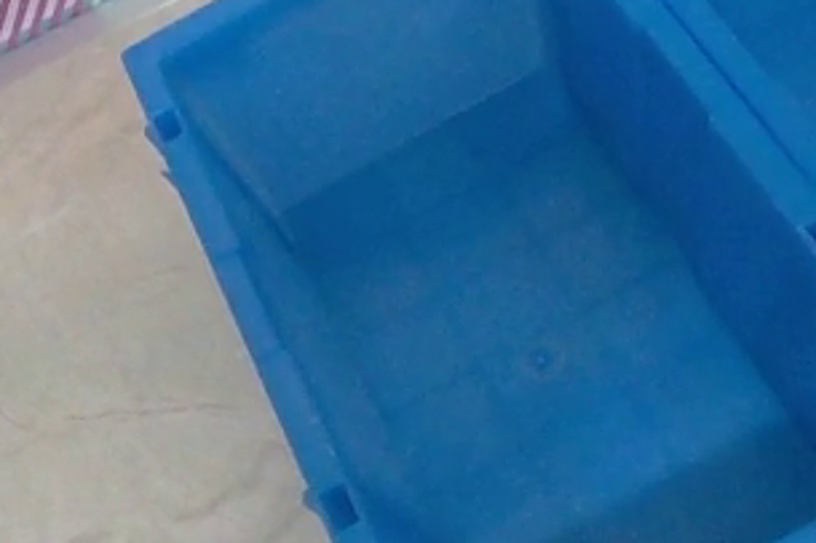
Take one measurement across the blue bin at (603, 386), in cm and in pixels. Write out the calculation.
Real size ≈ 14.9 cm
Edges: (285, 424), (778, 150)
Size in pixels = sqrt((778 - 285)^2 + (424 - 150)^2) = 564 px
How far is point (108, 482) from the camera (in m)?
0.41
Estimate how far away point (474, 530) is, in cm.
36.4
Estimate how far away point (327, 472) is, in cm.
27.1
